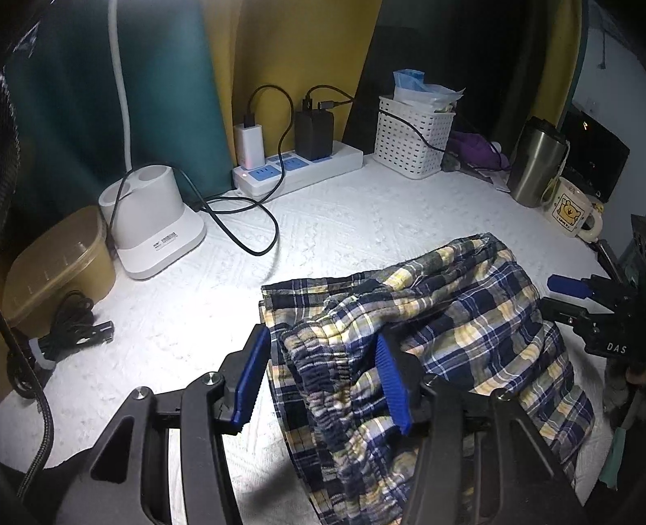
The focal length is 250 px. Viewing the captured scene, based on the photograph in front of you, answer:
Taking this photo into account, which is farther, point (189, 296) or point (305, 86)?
point (305, 86)

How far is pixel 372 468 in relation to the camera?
84 mm

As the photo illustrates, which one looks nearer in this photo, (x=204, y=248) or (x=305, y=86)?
(x=204, y=248)

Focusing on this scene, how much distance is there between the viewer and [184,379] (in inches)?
5.56

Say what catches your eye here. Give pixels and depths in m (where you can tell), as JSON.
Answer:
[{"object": "white basket", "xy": [412, 136], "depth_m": 0.309}, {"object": "white textured table cover", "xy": [344, 226], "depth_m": 0.265}, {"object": "looping black cable", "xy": [282, 165]}, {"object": "tan box", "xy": [54, 258]}]

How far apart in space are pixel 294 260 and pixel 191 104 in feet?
0.588

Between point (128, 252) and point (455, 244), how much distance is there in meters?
0.299

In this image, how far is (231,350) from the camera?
0.162m

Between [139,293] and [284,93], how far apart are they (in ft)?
0.924

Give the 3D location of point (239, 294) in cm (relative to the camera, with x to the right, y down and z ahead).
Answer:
(-6.9, 2.6, 19.7)

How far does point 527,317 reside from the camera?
14.2 cm

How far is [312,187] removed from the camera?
1.042 feet

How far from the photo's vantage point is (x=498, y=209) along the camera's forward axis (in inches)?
12.75

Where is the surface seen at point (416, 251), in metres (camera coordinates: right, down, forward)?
(0.096, -0.011, 0.245)

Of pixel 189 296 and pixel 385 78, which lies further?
pixel 385 78

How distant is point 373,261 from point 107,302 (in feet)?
0.868

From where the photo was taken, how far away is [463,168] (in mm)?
393

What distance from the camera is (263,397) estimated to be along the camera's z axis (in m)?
0.142
